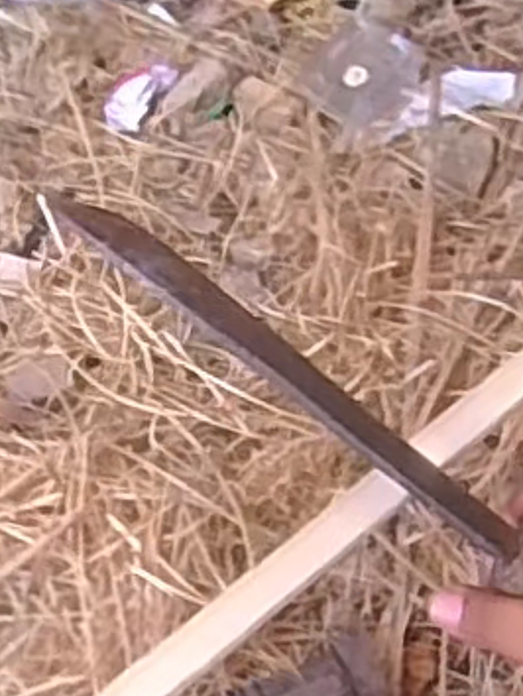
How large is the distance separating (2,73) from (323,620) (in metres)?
0.700

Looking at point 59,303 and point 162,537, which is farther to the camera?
point 59,303

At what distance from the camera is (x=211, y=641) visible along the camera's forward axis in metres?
0.420

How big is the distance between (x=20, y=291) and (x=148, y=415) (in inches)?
7.91

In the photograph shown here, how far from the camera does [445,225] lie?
1042 millimetres

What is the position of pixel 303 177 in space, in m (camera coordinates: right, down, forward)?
(0.040, -0.161, 1.076)

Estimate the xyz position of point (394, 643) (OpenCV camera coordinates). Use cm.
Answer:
(9.6, 21.5, 83.3)

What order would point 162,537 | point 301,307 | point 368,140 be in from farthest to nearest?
point 368,140, point 301,307, point 162,537

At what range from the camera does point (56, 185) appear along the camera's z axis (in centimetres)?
110.9

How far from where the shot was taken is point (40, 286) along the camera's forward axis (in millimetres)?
1035

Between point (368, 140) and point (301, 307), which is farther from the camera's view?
point (368, 140)

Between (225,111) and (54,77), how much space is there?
0.640 feet

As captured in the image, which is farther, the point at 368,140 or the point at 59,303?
the point at 368,140

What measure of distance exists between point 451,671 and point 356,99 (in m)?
0.569

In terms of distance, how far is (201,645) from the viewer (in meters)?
0.419

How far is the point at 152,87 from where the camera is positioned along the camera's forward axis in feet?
3.847

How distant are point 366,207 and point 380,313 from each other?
0.107m

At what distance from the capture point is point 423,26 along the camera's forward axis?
1230mm

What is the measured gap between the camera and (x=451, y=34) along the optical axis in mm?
1220

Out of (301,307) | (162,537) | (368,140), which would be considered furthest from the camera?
(368,140)

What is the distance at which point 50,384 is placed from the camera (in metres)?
0.947

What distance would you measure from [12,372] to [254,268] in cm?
24.3

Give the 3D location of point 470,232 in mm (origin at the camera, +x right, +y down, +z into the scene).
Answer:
(187, -103, 1025)
